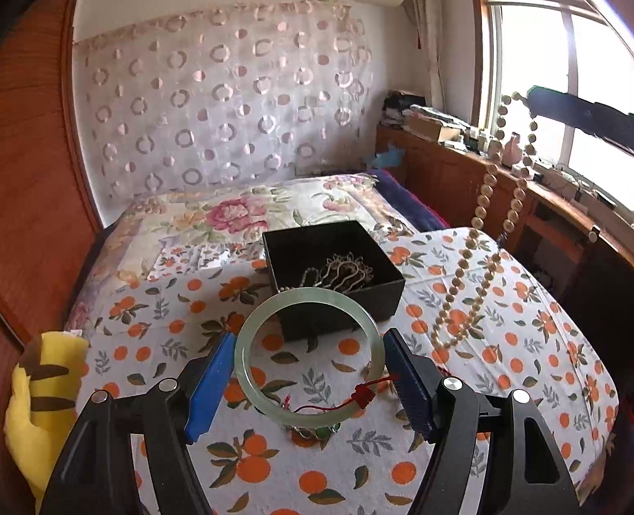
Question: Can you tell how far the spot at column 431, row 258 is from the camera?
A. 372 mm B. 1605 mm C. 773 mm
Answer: A

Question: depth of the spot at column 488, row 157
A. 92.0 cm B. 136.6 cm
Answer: B

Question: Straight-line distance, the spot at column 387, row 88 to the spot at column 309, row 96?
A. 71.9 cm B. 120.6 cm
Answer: A

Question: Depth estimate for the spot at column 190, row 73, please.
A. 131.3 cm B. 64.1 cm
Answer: A

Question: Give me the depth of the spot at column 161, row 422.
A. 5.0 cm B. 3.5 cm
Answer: A

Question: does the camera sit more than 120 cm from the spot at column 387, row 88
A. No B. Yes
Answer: B

